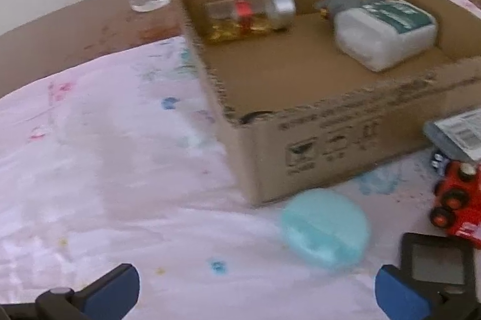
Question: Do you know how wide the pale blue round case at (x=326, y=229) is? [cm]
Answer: ~5.7 cm

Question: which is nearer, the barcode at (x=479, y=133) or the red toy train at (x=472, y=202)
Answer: the red toy train

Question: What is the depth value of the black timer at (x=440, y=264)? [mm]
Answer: ~204 mm

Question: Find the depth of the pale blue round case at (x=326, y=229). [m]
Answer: ~0.213 m

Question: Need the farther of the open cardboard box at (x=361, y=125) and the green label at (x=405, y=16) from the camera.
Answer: the green label

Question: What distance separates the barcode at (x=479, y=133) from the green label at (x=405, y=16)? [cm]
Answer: ~13.8 cm

